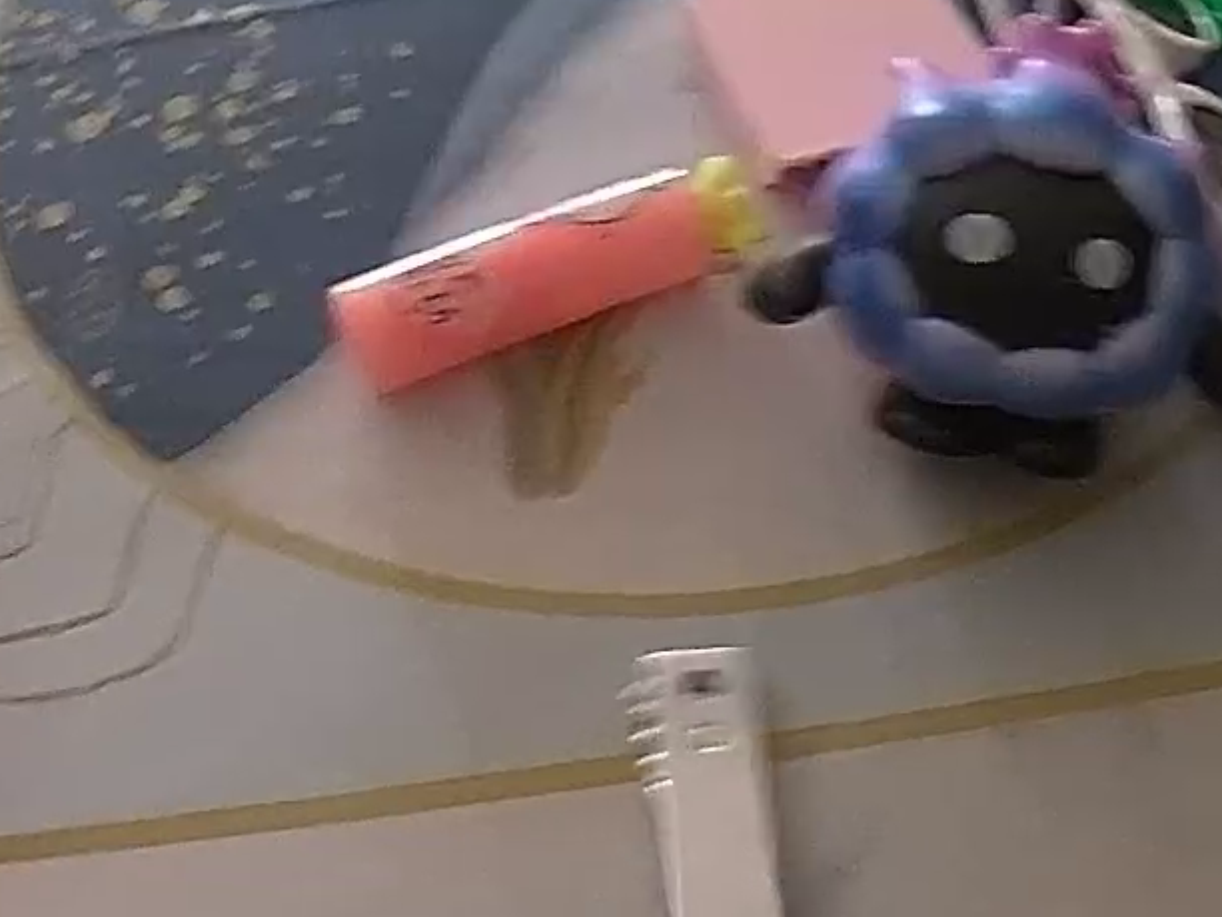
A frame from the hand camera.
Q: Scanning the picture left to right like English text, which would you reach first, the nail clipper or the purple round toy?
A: The nail clipper.
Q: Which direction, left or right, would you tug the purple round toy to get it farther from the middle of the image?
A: Right.
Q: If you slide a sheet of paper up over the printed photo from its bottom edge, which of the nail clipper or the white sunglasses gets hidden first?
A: The nail clipper.
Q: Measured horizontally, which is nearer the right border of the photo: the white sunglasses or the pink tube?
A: The white sunglasses.
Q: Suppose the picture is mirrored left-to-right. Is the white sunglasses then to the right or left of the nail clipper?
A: Left.
